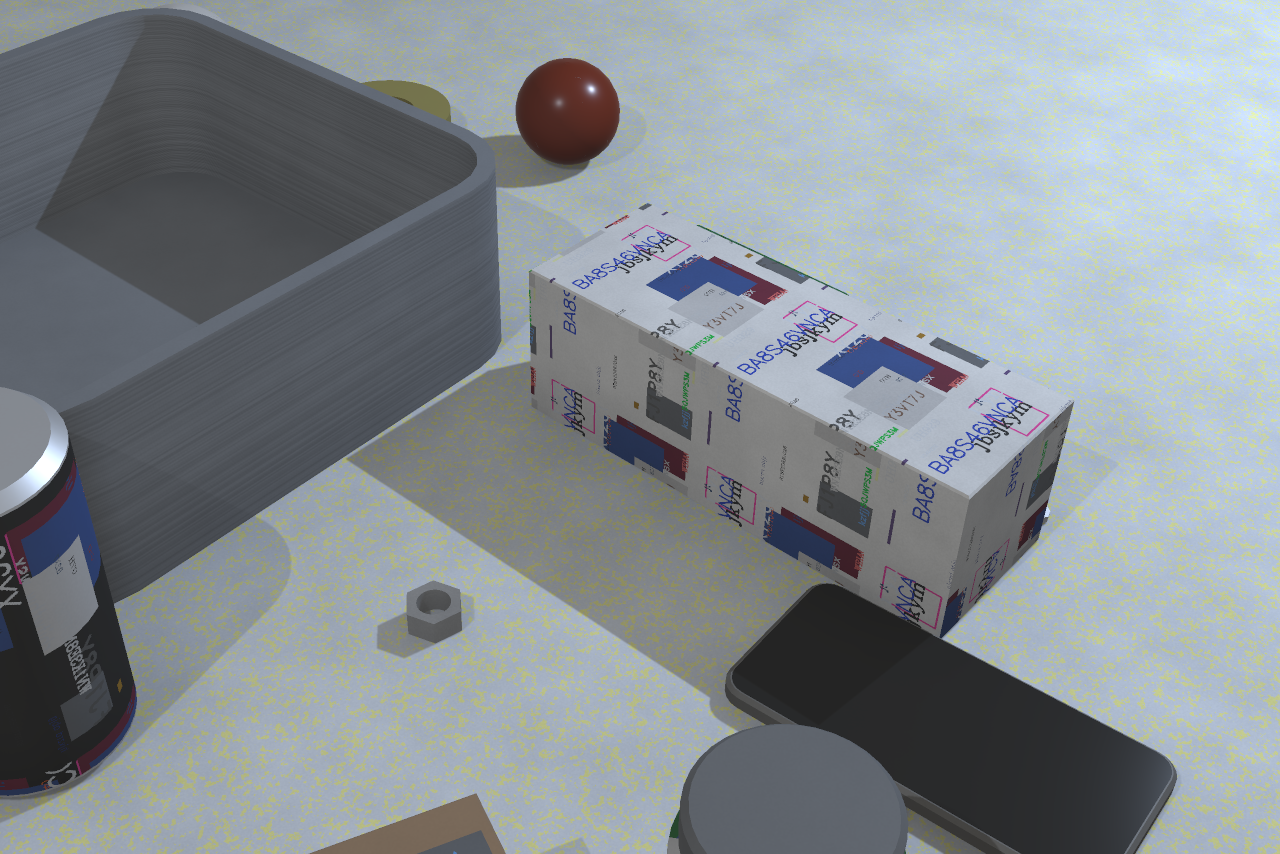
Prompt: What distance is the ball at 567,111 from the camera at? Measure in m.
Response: approx. 0.785 m

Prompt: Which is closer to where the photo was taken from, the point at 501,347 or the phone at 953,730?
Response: the phone at 953,730

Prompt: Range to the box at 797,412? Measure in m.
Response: approx. 0.550 m

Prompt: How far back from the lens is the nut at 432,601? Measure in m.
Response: approx. 0.561 m

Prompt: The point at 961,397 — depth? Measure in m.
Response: approx. 0.557 m

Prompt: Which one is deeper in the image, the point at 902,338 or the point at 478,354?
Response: the point at 478,354

